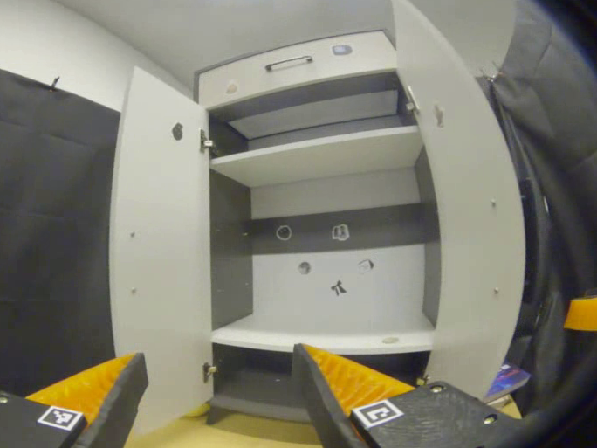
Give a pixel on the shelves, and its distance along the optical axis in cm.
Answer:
(317, 156), 61.8 cm

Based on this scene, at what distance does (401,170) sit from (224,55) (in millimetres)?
2368

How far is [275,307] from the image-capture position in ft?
2.596

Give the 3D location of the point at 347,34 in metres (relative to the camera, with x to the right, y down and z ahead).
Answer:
(0.163, -0.501, 0.523)

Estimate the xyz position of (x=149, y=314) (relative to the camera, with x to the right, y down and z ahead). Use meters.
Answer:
(-0.234, 0.176, 0.389)

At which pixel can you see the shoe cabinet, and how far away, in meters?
(322, 62), 0.539 meters

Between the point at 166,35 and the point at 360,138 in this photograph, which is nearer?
the point at 360,138

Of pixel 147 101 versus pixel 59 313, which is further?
pixel 59 313

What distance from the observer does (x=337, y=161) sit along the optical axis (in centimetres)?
66.4

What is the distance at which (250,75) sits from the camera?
1.918ft

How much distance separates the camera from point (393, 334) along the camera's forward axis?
54.5cm

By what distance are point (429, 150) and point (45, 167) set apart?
1.437m

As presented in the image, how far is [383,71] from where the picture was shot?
1.677 feet

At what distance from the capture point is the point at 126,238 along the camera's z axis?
0.359 meters

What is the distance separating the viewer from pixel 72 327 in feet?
2.793

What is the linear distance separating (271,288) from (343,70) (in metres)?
0.675

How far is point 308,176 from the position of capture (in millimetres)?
773

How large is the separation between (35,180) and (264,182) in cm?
103.4

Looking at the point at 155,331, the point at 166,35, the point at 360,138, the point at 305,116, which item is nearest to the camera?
the point at 155,331
